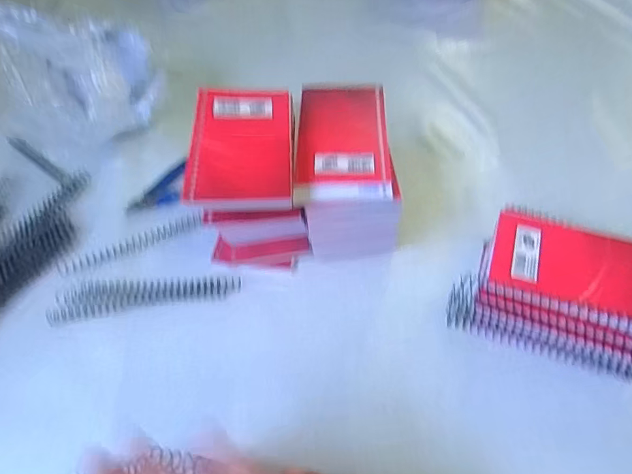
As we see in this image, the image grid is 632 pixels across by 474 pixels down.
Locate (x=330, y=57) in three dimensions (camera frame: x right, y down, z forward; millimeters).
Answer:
(25, -300, 718)

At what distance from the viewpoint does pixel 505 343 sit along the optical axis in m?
0.358

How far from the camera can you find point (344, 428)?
33.8 cm

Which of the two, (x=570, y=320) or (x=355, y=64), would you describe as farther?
(x=355, y=64)

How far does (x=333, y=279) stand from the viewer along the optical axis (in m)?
0.413

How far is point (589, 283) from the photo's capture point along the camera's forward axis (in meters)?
0.316

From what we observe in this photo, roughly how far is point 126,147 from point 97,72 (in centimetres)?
8.6

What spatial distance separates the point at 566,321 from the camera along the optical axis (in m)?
0.315

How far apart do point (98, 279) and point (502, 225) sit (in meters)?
0.378

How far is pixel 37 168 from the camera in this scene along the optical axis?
1.665 ft

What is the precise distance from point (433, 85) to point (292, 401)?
1.616 feet

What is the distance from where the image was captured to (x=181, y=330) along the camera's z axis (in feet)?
1.268

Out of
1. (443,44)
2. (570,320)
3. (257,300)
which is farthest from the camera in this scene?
(443,44)

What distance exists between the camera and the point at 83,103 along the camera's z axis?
0.509 meters

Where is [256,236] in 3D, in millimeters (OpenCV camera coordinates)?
(-57, 0, 413)

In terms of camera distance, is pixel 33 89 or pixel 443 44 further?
pixel 443 44

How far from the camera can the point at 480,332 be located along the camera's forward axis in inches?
14.28

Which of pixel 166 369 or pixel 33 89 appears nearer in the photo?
pixel 166 369

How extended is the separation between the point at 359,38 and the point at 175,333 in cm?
57.3

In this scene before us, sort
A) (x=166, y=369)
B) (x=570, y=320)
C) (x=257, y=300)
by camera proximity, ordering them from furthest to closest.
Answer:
(x=257, y=300) > (x=166, y=369) > (x=570, y=320)

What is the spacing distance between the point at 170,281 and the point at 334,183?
0.189 m

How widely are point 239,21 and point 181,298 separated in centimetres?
56.5

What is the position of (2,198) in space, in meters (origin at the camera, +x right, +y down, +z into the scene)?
(-0.346, -0.042, 0.484)
